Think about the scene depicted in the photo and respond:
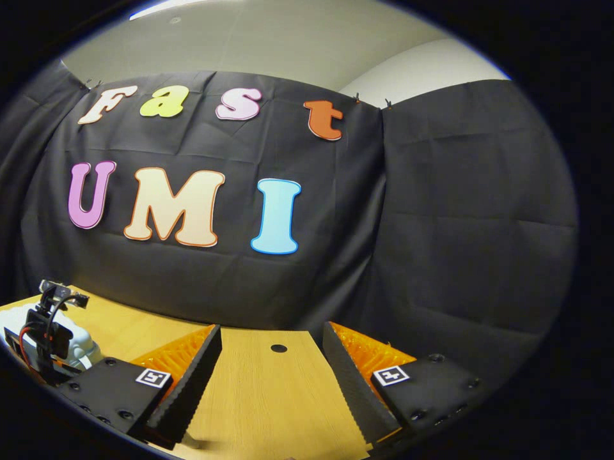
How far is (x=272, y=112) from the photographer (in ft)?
2.478

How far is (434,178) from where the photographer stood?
718 mm

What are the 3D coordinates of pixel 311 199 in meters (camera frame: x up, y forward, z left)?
(0.137, 0.789, -0.021)

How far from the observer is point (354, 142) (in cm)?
89.6

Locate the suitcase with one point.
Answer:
(78,342)

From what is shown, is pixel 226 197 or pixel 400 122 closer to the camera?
pixel 226 197

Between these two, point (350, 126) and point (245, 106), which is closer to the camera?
point (245, 106)

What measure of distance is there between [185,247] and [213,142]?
0.460 meters

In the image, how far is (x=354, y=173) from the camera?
2.843ft

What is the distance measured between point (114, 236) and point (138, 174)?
269mm

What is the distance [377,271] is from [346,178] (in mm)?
479

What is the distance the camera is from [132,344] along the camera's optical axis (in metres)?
0.322

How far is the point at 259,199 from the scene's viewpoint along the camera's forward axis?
2.343ft

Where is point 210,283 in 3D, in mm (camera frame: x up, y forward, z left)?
(-211, 625, 329)

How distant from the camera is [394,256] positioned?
0.816m

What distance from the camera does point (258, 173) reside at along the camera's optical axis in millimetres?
721

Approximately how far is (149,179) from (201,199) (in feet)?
0.725
